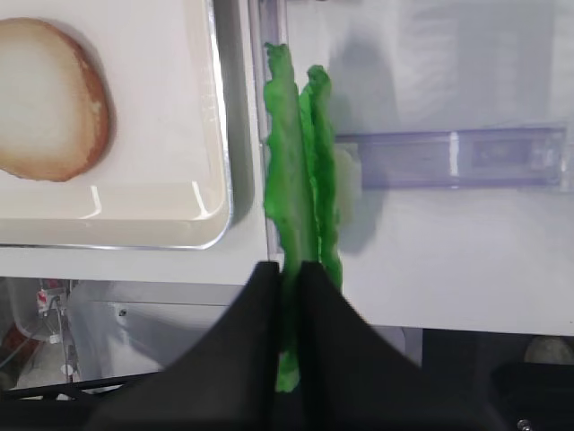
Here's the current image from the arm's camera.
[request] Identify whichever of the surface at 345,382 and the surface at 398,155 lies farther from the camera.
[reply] the surface at 398,155
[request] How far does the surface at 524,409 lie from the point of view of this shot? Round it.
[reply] 0.30 m
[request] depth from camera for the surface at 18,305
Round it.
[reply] 1.11 m
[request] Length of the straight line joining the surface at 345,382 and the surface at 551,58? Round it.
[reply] 0.23 m
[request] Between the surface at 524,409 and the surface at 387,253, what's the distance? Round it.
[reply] 0.14 m
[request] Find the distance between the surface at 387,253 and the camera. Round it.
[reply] 0.28 m
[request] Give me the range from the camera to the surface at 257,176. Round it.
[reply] 0.28 m
